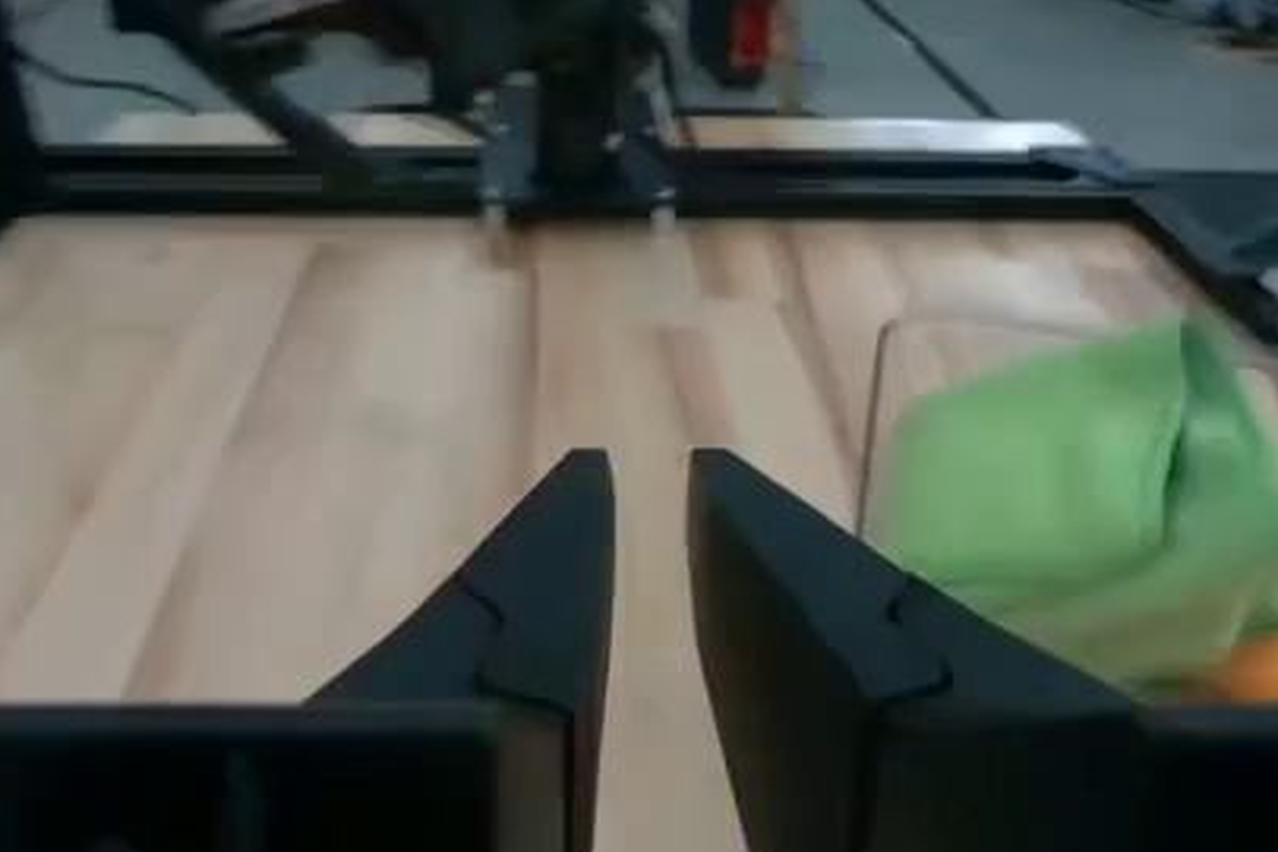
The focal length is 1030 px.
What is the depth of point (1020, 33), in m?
3.77
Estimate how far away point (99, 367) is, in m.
0.51
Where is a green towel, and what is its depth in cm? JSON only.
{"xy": [1096, 515], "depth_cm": 25.2}
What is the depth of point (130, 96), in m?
0.78
